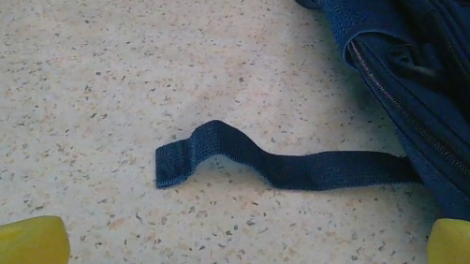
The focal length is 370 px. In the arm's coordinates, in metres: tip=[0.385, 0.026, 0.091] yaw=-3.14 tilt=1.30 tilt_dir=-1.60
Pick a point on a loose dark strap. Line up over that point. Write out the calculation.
Loose dark strap: at (288, 166)
Where the gripper would land: below the image
Offset right in the image ~ 0.033 m
Offset up in the image ~ 0.085 m
Image right, in the arm's axes = (cos(yaw), sin(yaw)) = (cos(-3.14), sin(-3.14)) = (-1.000, -0.002)
Image up, in the arm's axes = (-sin(yaw), cos(yaw)) = (0.002, -1.000)
Move = offset right * image right + offset up * image up = 0.033 * (-1.000, -0.002) + 0.085 * (0.002, -1.000) = (-0.033, -0.085) m
New position = tip + move = (0.385, 0.026) + (-0.033, -0.085) = (0.352, -0.059) m
Length of the move = sqrt((-0.033)**2 + (-0.085)**2) = 0.091 m
Lined up already (within 0.02 m)? 0.091 >= 0.02, so no
